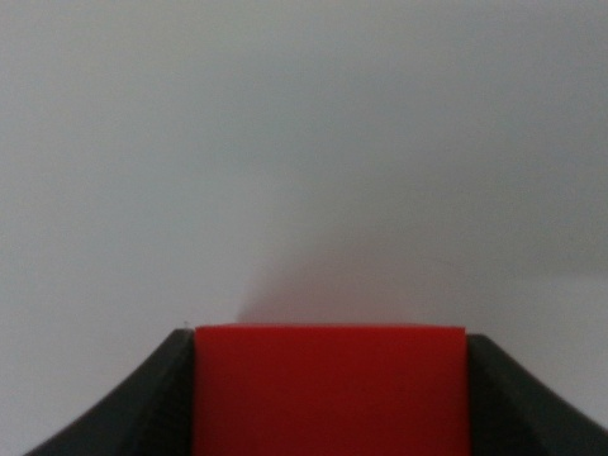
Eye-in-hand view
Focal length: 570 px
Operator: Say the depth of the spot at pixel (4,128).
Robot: 14.9 cm from the camera.
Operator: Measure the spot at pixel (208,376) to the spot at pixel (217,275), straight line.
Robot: About 4.1 cm.
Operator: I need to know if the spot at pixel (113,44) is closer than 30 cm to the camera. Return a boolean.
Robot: True
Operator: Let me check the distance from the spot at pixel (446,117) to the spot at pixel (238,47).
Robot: ~5.7 cm
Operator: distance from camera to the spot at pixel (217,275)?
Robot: 14.5 cm.
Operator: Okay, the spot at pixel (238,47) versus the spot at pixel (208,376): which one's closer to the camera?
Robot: The nearer one is the spot at pixel (208,376).
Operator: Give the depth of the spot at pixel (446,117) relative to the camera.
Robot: Maybe 14.9 cm.
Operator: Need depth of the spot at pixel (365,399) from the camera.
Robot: Around 10.6 cm.
